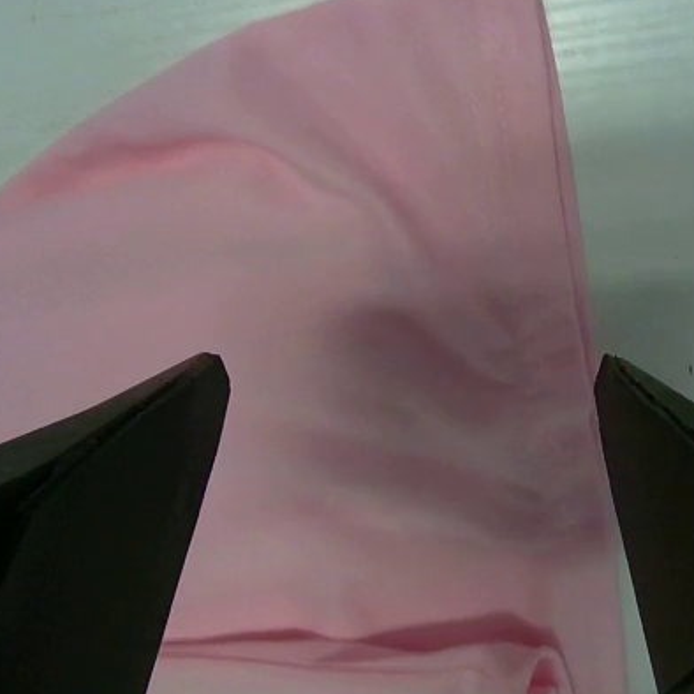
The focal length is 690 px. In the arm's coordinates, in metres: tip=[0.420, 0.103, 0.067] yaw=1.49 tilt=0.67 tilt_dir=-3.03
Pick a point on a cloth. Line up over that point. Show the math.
Cloth: at (330, 206)
Going straight down, the gripper lands at: (444, 312)
Error right in the picture: about -0.033 m
Error up in the picture: about 0.030 m
Picture right, in the arm's axes = (cos(yaw), sin(yaw)) = (cos(1.49), sin(1.49)) = (0.081, 0.997)
Picture up, in the arm's axes = (-sin(yaw), cos(yaw)) = (-0.997, 0.081)
Move = error right * picture right + error up * picture up = -0.033 * (0.081, 0.997) + 0.030 * (-0.997, 0.081) = (-0.033, -0.030) m
New position = tip + move = (0.420, 0.103) + (-0.033, -0.030) = (0.387, 0.073) m
Distance to move = sqrt((-0.033)^2 + (-0.030)^2) = 0.045 m
Lined up to begin with (within 0.02 m)? 0.045 >= 0.02, so no
